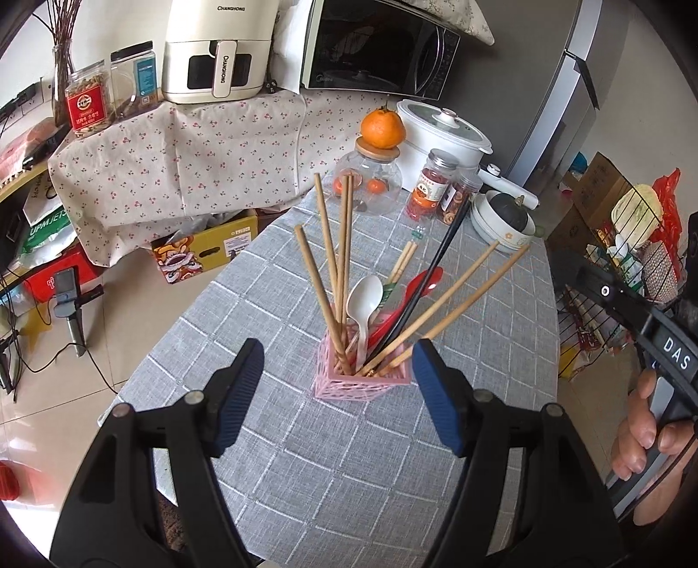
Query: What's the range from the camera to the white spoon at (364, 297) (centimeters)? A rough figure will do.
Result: 24 centimeters
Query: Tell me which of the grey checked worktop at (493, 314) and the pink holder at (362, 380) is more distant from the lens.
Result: The grey checked worktop
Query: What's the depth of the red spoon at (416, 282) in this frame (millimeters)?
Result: 248 millimeters
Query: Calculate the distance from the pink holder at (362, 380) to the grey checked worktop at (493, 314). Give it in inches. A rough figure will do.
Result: 13 inches
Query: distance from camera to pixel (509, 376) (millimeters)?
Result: 344 millimeters
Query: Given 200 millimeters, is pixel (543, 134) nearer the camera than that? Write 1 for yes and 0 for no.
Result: 0
